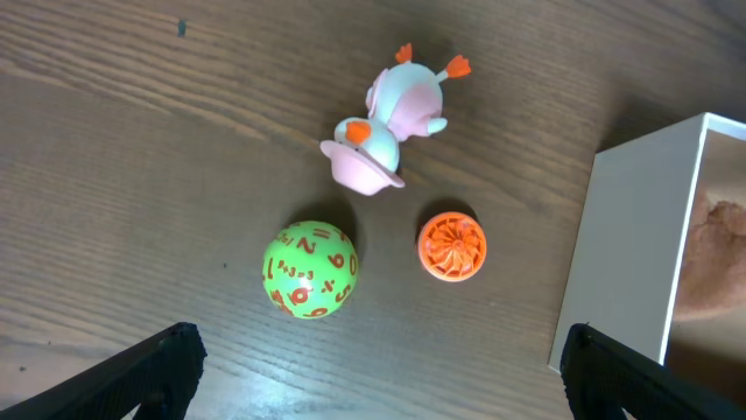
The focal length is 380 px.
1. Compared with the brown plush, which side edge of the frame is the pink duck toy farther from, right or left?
right
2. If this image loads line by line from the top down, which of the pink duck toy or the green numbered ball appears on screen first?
the pink duck toy
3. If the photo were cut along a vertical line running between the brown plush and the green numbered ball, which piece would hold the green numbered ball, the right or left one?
left
